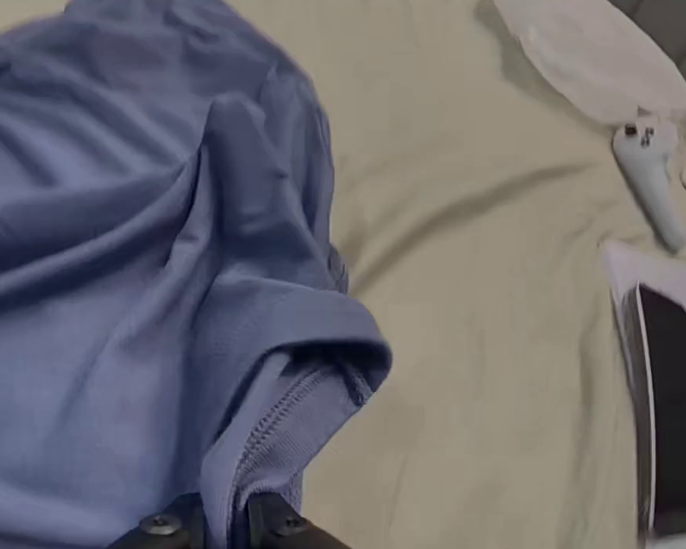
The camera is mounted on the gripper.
Operator: Could you figure out which of pixel (503, 537) and pixel (467, 281) is farther away?
1: pixel (503, 537)
2: pixel (467, 281)
Robot: 2
Operator: Give the depth of pixel (463, 365) relative to the camera.
1: 49 millimeters
2: 100 millimeters
3: 420 millimeters
4: 205 millimeters
Robot: 4
Operator: For pixel (371, 166) and pixel (85, 217), how much farther from the camera is the first?
1: 153 millimeters
2: 267 millimeters
3: 88 millimeters
Robot: 3
Operator: the camera and pixel (479, 217) more than 500 millimeters apart?
1: No
2: Yes
Robot: 1
Operator: Can you tell how far pixel (477, 336) is from the camera?
1: 131 millimeters
2: 216 millimeters
Robot: 2
